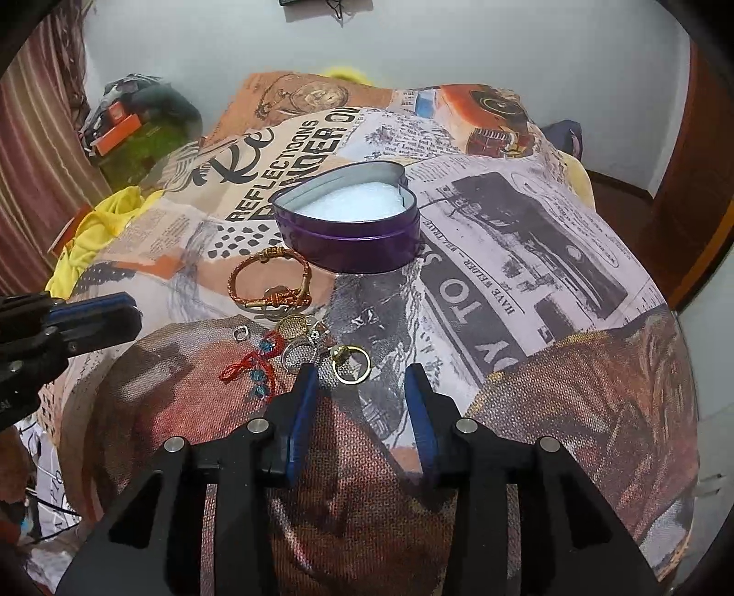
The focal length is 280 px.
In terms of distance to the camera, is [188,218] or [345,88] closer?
[188,218]

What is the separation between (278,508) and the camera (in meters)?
0.088

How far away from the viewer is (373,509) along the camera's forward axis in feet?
0.281

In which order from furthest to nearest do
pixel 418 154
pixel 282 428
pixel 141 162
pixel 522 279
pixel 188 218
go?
pixel 141 162 → pixel 418 154 → pixel 188 218 → pixel 522 279 → pixel 282 428

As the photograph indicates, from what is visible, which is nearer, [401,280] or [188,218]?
[401,280]

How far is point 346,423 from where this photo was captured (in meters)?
0.115

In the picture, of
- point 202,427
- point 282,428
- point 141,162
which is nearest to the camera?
point 282,428

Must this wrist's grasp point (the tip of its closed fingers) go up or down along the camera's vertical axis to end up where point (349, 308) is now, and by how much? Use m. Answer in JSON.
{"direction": "up", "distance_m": 0.034}

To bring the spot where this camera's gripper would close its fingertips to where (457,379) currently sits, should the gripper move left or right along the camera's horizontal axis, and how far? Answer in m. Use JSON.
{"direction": "right", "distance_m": 0.043}

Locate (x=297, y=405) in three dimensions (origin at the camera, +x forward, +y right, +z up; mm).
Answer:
(88, -20, -34)

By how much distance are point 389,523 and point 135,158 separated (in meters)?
1.755

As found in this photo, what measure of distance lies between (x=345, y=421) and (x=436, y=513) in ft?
0.183

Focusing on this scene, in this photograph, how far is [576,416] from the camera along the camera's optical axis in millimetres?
90

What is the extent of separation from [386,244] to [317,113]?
0.324 m

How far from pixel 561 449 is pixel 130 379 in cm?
20.0

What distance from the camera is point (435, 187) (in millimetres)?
224

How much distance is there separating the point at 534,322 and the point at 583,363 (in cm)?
3.5

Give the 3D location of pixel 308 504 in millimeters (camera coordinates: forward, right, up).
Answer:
(90, -19, -79)

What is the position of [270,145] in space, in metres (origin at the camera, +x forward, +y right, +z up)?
(0.323, -0.115, 0.210)

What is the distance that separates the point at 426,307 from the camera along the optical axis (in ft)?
0.473

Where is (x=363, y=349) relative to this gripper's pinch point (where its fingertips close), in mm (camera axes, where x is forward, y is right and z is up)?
(10, 2, 14)

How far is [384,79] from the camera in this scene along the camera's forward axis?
1.050 m

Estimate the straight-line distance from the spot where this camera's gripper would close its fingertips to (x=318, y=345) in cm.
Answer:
3.0

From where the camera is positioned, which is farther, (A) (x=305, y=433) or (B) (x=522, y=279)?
(B) (x=522, y=279)

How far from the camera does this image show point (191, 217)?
0.746ft

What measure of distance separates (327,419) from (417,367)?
0.149 feet

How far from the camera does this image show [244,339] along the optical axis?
0.152m
